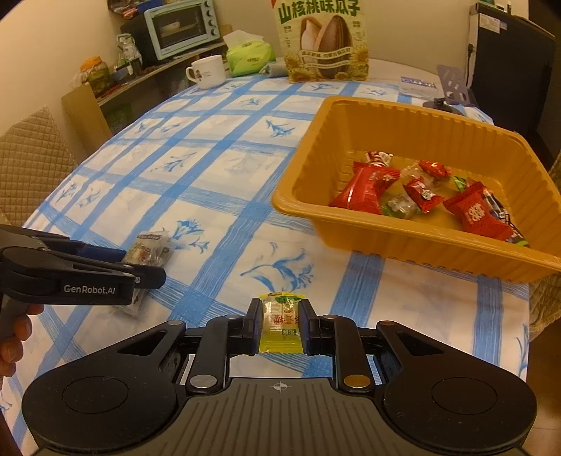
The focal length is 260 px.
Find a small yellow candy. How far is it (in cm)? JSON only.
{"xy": [281, 324], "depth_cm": 13.1}
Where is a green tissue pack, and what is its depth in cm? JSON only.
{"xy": [250, 55], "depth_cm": 61.0}
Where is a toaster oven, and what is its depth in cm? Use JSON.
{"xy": [180, 27], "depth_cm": 95.2}
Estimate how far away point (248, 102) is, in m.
0.479
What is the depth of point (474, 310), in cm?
16.6
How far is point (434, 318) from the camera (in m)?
0.171
